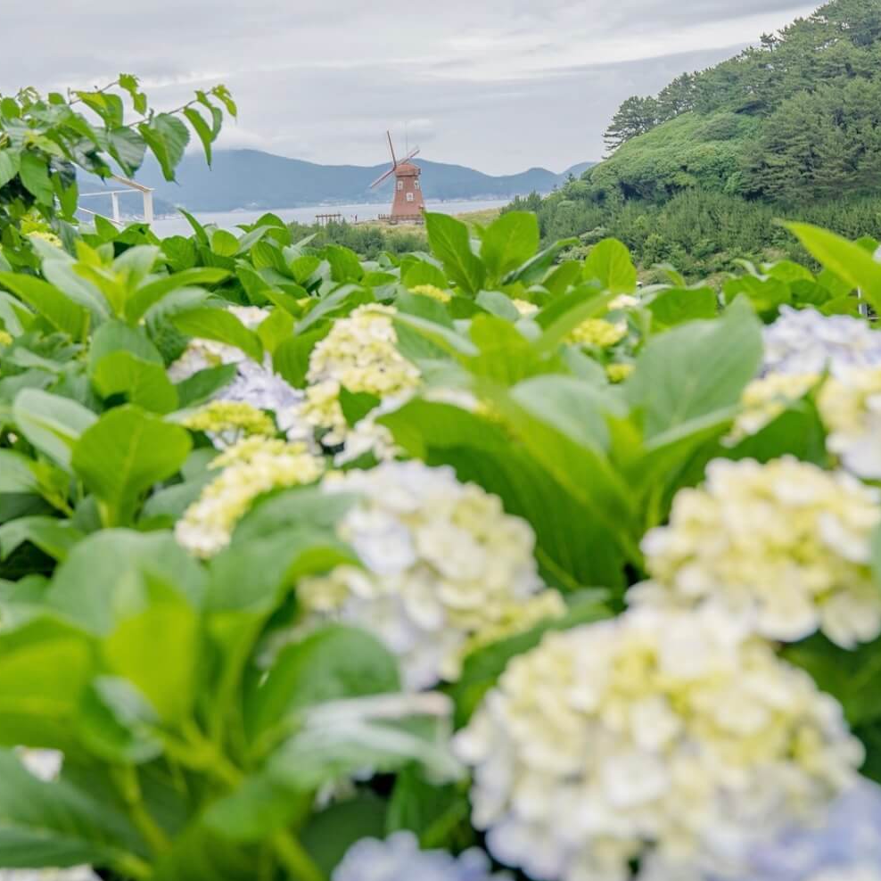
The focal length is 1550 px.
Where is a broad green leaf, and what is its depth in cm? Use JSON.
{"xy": [119, 573], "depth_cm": 116.1}
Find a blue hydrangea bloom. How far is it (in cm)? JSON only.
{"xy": [825, 342], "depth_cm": 151.2}
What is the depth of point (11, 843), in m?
1.127
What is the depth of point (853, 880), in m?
0.973
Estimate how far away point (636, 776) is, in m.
0.987
